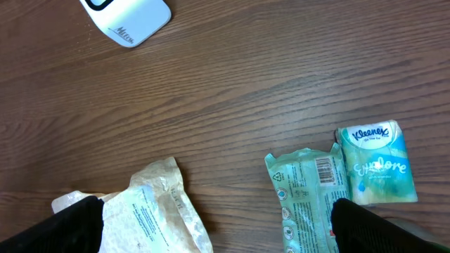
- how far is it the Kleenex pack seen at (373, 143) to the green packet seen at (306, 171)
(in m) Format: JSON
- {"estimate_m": 0.066}
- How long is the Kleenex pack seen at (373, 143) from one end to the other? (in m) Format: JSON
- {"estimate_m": 0.071}
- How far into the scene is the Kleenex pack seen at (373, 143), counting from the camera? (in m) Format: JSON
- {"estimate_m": 0.209}
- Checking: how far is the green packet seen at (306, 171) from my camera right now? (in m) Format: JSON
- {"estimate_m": 0.232}
